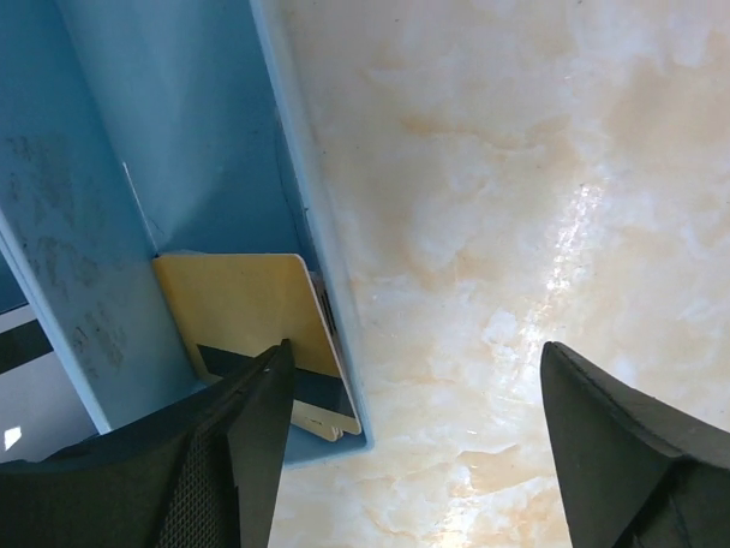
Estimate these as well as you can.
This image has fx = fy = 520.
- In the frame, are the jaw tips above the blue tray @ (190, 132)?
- no
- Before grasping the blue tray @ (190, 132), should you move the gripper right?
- no
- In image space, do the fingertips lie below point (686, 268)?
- yes
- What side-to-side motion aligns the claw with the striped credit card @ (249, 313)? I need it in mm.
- left: 53 mm
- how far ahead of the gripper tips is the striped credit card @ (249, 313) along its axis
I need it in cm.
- 1.7 cm
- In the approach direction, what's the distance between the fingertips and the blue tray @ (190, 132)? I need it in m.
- 0.083 m
